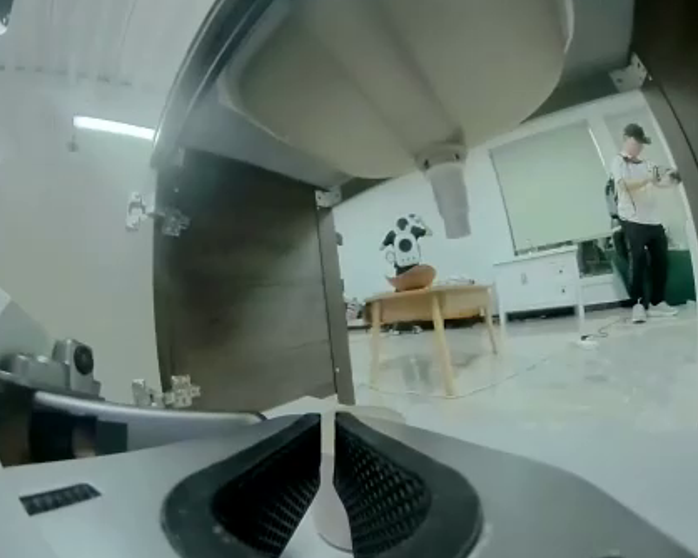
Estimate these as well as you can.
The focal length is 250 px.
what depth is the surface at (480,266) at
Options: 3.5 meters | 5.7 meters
3.5 meters
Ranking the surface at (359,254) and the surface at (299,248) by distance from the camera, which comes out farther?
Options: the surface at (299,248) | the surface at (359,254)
the surface at (359,254)
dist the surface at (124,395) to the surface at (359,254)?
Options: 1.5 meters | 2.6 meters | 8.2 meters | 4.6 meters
4.6 meters
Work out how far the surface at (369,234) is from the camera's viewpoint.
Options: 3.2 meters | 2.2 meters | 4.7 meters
4.7 meters
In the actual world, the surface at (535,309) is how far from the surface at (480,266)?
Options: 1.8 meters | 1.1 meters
1.1 meters
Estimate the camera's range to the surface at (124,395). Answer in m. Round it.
0.3 meters
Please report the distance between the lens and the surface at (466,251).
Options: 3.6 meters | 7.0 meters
3.6 meters
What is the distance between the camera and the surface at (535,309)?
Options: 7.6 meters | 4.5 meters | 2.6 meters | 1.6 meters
2.6 meters
